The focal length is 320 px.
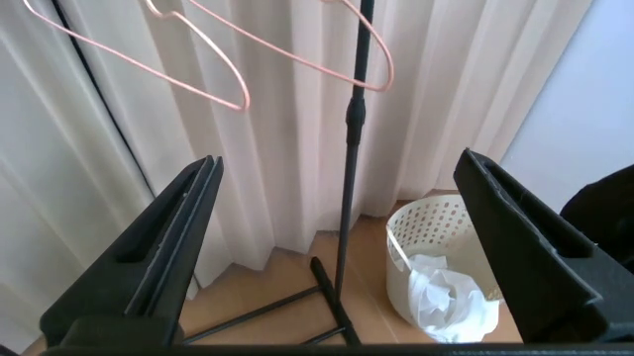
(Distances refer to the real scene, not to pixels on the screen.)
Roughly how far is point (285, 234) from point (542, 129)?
1.101 m

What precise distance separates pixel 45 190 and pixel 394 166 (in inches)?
40.09

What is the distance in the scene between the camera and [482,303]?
0.844 meters

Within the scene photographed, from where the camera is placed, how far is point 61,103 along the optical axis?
615 mm

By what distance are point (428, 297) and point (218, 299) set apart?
2.481 ft

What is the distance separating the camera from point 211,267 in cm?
114.4

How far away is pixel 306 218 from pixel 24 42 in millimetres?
873

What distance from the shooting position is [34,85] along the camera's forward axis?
1.931 ft

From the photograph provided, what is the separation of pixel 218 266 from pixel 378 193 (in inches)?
26.61

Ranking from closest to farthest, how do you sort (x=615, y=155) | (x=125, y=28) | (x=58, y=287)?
(x=125, y=28), (x=58, y=287), (x=615, y=155)

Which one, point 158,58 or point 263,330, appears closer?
point 158,58

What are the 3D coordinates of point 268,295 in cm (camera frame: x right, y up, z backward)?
(-17.6, -43.7, -121.4)

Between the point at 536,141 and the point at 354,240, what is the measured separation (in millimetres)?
857

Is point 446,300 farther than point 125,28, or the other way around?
point 446,300

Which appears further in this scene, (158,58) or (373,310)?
(373,310)

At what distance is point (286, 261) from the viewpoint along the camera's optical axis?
51.87 inches

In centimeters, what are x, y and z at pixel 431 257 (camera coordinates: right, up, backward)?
(45.8, -31.6, -129.2)

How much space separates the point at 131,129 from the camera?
0.675 meters

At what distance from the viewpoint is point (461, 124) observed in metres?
1.207

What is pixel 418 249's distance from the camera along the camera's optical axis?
50.75 inches

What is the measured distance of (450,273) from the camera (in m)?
0.952

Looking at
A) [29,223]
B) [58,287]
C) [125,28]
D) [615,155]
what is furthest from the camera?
[615,155]

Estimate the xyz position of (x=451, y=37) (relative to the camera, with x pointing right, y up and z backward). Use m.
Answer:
(0.367, 0.385, -0.883)
